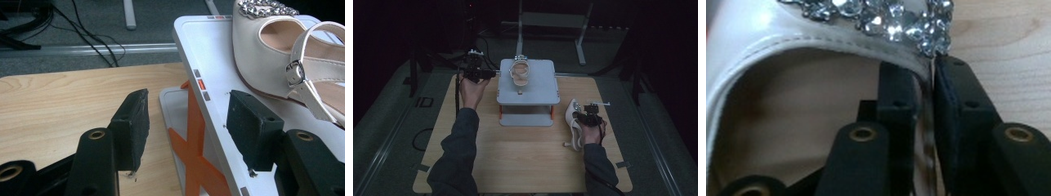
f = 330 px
**Question:** Please tell me the depth of the spot at (995, 184) as seen from the camera.
**Answer:** Maybe 2.8 inches.

**Question:** Report the depth value at the spot at (871, 152).
**Answer:** Roughly 2.6 inches from the viewpoint.

**Question:** Determine whether the spot at (895, 28) or the spot at (1012, 146) is closer to the camera.
**Answer:** That's the spot at (1012, 146).

